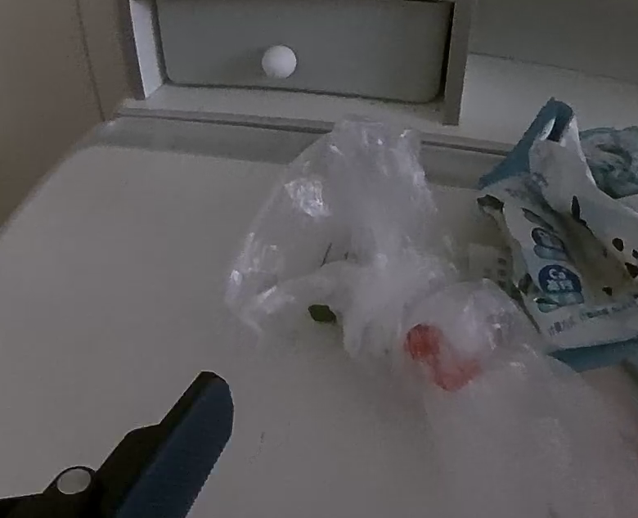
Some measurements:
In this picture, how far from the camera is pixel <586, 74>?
405 mm

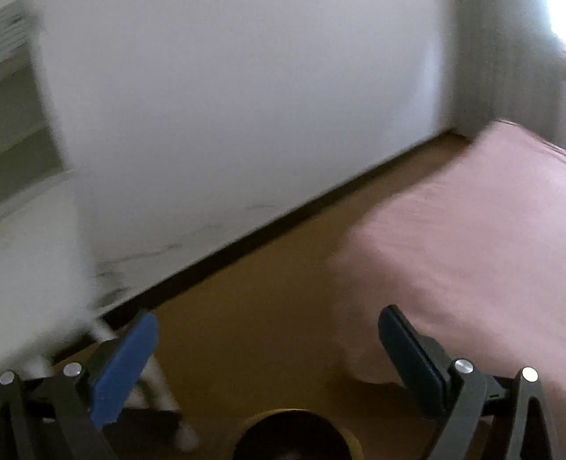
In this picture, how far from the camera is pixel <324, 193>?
1306 mm

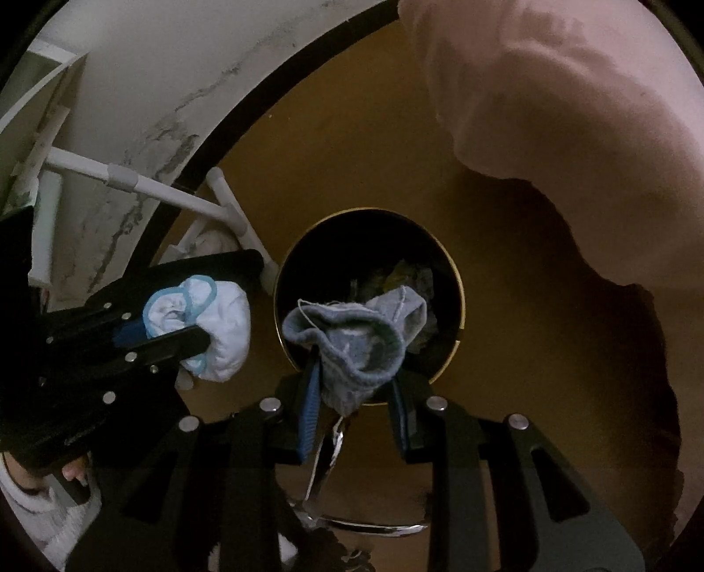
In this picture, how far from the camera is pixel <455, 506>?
45 mm

